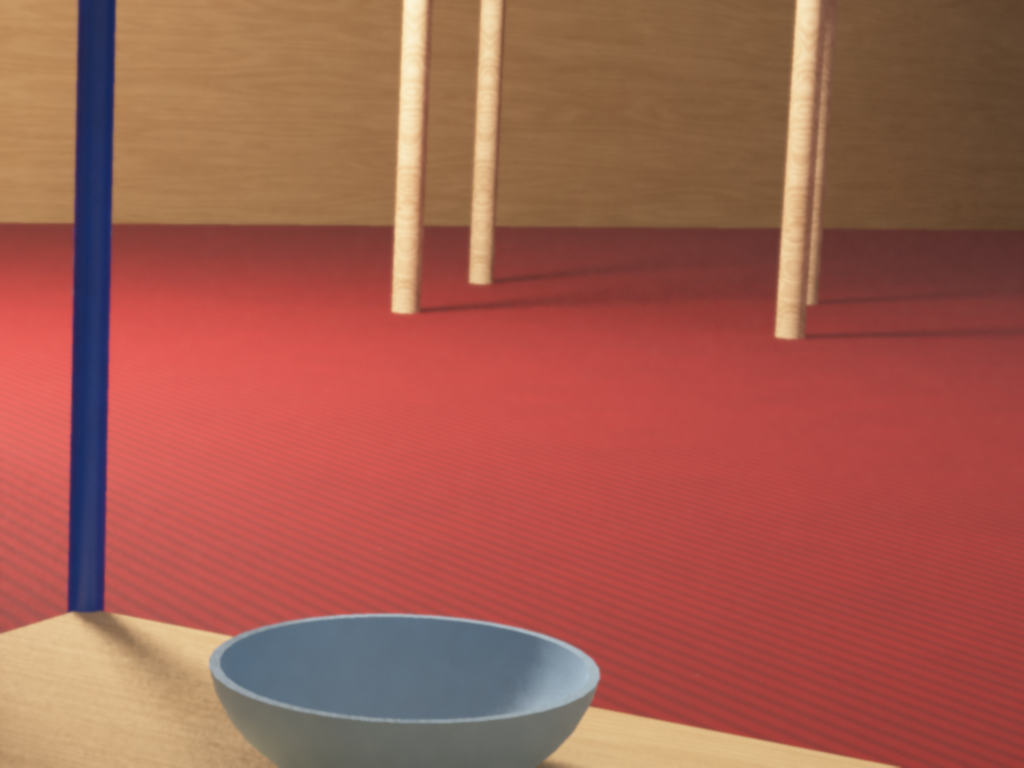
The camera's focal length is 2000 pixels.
**Question:** I'm wondering how far point (x=97, y=620) is from the bowl at (x=402, y=686). Use meters. Just the number.
**Answer:** 0.160

**Question:** How far from point (x=410, y=605) is point (x=453, y=34), in meters? Just the number.
**Answer:** 2.682

**Question:** What depth would a depth sensor at the camera report for point (x=29, y=750), in meters? Just the number.
**Answer:** 0.574

**Question:** Between point (x=46, y=407) and point (x=522, y=649), how far is it, in meters? Just the number.
**Answer:** 0.752

**Question:** For this image, is the bowl at (x=402, y=686) less than 1 m away from the camera? Write 1 for yes and 0 for no.
**Answer:** 1

**Question:** closest to cam between point (x=522, y=649) and point (x=97, y=620)?
**Answer:** point (x=522, y=649)

**Question:** Find the depth of point (x=46, y=407). Use meters. Just the number.
**Answer:** 1.287

**Question:** Tell me the distance from the camera to point (x=453, y=34). Use meters. Just the number.
**Answer:** 3.413

